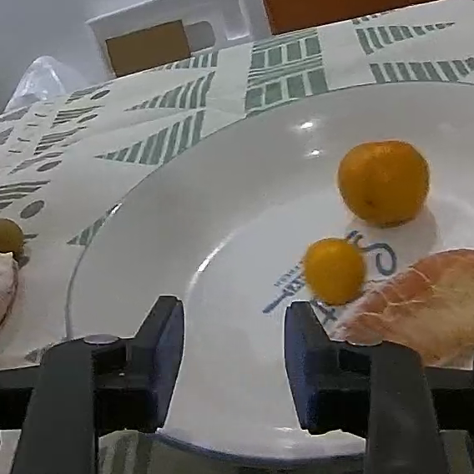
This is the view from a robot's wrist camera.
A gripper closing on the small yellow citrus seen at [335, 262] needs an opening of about 2.3 cm.
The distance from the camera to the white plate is 28.8 cm.
